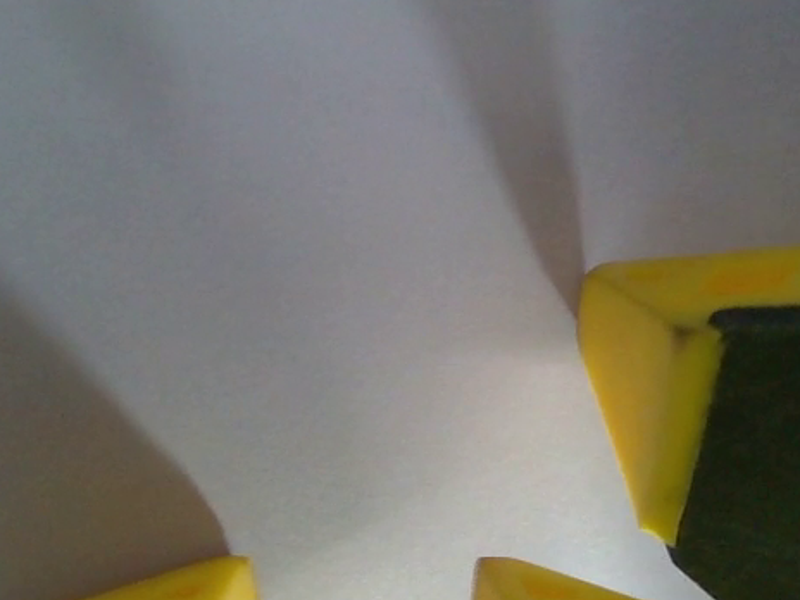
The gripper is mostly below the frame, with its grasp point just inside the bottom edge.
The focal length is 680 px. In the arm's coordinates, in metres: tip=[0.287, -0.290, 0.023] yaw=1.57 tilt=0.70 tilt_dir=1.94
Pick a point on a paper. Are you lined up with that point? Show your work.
Paper: at (299, 268)
Where the gripper would land if lowered vertically: (322, 560)
Gap right in the image ~ -0.004 m
Gap up in the image ~ 0.044 m
Image right, in the arm's axes = (cos(yaw), sin(yaw)) = (cos(1.57), sin(1.57)) = (0.001, 1.000)
Image up, in the arm's axes = (-sin(yaw), cos(yaw)) = (-1.000, 0.001)
Move = gap right * image right + gap up * image up = -0.004 * (0.001, 1.000) + 0.044 * (-1.000, 0.001) = (-0.044, -0.004) m
Target = tip + move = (0.287, -0.290) + (-0.044, -0.004) = (0.243, -0.294) m
Length of the move = sqrt((-0.044)**2 + (-0.004)**2) = 0.044 m
Lined up (within 0.02 m)? 0.044 >= 0.02, so no
